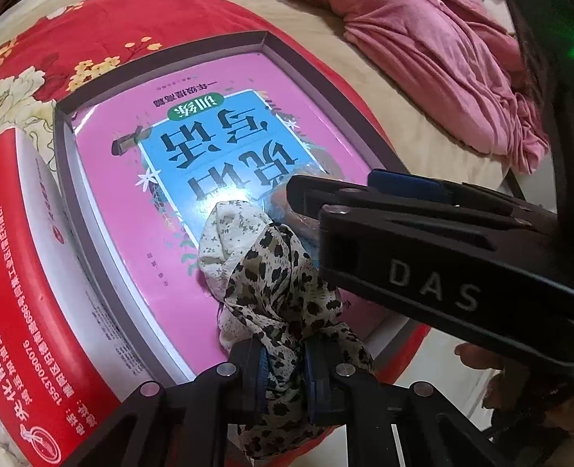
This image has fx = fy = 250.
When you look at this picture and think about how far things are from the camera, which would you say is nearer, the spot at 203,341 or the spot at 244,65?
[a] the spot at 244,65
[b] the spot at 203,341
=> b
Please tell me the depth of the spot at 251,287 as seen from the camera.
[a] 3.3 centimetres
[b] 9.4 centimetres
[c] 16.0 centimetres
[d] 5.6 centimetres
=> b
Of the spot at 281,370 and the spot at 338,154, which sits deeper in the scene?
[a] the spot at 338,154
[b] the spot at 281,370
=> a
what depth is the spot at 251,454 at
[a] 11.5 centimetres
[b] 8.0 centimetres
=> b
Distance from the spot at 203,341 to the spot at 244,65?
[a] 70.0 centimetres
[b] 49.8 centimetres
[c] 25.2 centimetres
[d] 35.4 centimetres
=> c
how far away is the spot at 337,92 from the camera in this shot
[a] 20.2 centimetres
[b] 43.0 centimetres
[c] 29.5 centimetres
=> a
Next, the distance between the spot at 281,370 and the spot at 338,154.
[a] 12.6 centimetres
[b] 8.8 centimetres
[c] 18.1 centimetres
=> c
